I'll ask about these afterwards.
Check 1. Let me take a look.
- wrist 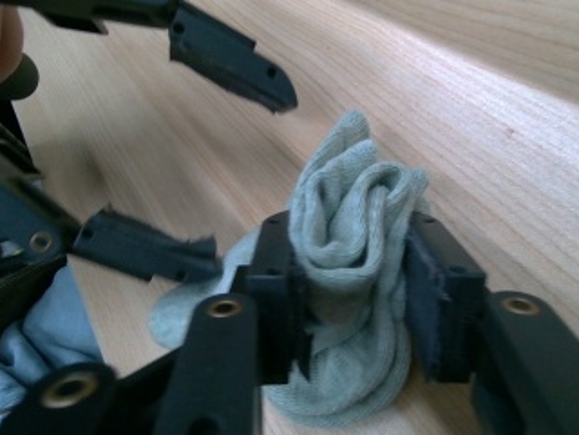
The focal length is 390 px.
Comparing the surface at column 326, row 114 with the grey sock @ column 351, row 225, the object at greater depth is the surface at column 326, row 114.
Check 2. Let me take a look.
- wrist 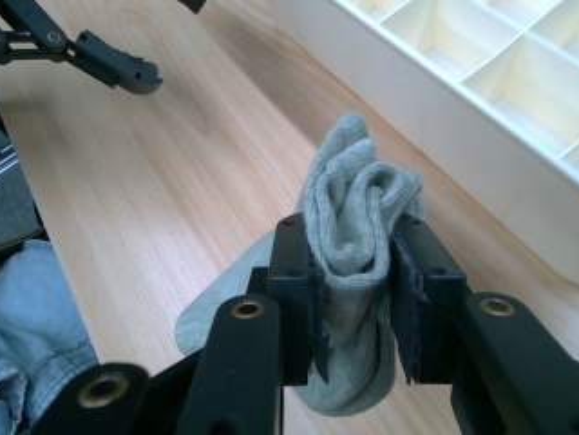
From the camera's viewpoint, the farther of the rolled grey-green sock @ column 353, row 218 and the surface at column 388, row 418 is the surface at column 388, row 418.
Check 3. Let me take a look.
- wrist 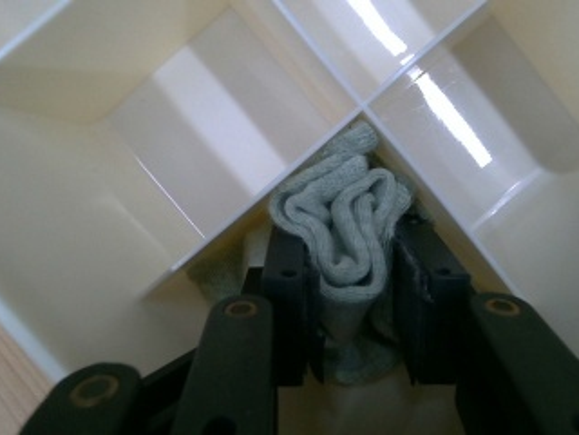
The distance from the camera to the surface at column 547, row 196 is 5.0 inches.
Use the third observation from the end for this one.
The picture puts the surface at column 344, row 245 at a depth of 3.3 inches.
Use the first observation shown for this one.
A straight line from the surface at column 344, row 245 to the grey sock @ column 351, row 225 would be 0.2 inches long.
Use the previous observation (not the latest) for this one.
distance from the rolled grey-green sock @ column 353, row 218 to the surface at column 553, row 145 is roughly 7.1 inches
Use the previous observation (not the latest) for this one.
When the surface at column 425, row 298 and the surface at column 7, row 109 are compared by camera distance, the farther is the surface at column 7, row 109.
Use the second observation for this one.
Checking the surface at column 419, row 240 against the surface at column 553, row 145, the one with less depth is the surface at column 419, row 240.
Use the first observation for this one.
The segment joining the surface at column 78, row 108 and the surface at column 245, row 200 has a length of 6.3 inches.
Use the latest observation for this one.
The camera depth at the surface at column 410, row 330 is 3.1 inches.
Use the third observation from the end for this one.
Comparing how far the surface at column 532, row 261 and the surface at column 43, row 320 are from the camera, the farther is the surface at column 43, row 320.
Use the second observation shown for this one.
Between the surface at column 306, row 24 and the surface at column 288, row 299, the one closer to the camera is the surface at column 288, row 299.
